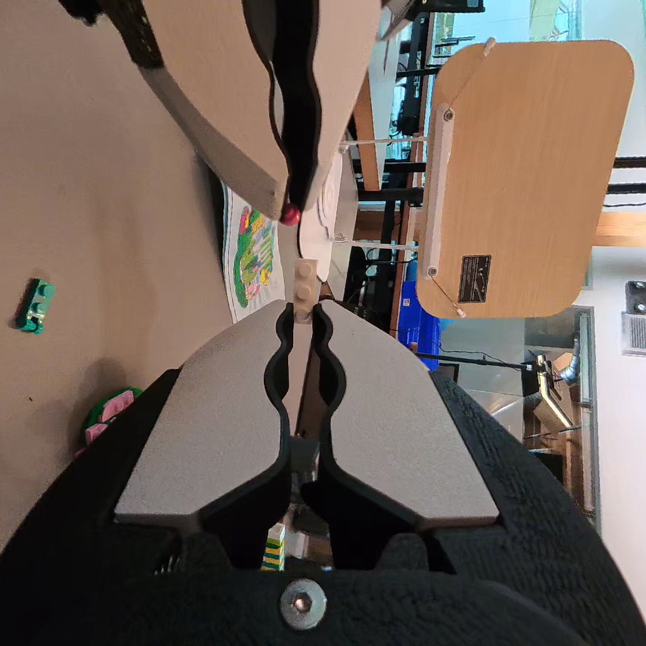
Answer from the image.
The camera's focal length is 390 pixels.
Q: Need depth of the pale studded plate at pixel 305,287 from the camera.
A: 5.5 in
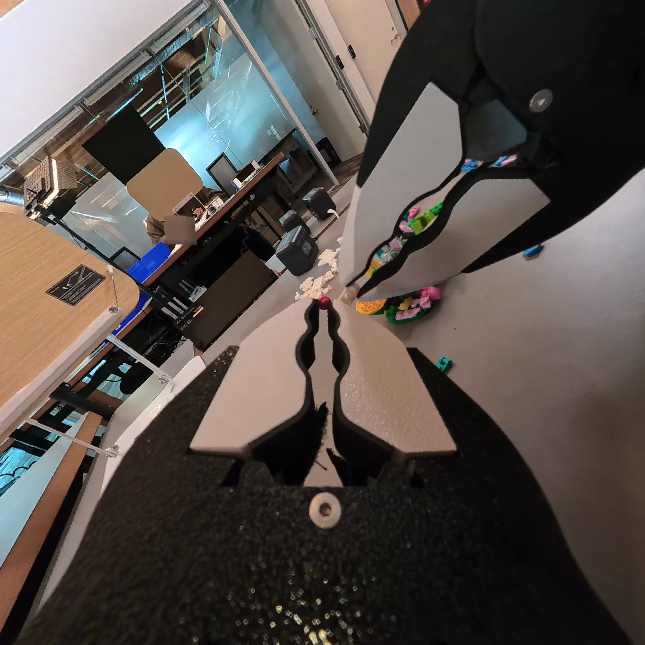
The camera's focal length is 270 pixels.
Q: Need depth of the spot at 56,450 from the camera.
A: 22.2 in
